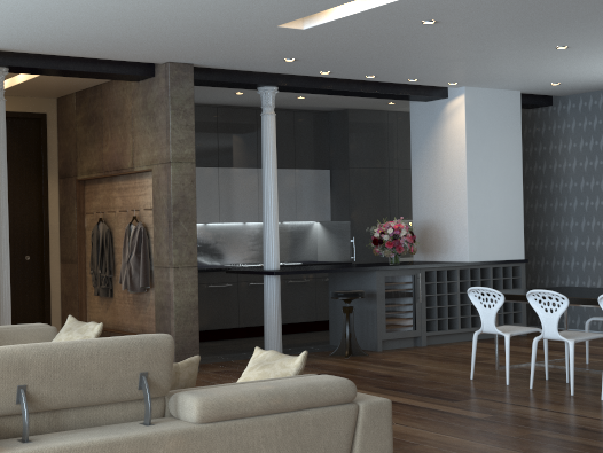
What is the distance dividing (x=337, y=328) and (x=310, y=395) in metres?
7.49

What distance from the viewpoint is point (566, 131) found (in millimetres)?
13011

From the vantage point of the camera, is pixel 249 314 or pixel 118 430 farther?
pixel 249 314

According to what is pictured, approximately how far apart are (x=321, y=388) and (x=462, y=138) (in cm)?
800

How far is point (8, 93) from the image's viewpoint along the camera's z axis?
38.2ft

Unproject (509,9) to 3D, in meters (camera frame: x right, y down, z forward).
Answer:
(1.58, -1.65, 7.74)

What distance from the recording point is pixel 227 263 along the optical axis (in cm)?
1360

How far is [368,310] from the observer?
446 inches

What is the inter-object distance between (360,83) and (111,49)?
3345mm

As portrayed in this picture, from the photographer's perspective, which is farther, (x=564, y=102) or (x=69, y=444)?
(x=564, y=102)

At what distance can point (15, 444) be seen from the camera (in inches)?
147

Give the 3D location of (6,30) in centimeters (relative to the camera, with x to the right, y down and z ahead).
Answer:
(-235, -156, 808)

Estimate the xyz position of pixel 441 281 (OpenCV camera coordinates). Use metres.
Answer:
(1.63, 0.64, 11.81)

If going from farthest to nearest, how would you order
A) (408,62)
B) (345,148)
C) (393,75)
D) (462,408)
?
(345,148) > (393,75) > (408,62) > (462,408)

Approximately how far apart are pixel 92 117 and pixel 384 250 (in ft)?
11.9

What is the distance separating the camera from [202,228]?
13.4m

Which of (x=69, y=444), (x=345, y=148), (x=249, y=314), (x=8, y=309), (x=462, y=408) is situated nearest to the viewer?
(x=69, y=444)

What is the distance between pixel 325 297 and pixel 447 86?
335 centimetres

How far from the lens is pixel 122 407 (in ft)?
13.5

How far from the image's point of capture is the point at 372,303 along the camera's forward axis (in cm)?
1127

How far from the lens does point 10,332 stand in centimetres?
726

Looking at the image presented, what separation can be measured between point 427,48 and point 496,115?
3123 millimetres

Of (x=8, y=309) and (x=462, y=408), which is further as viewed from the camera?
(x=8, y=309)
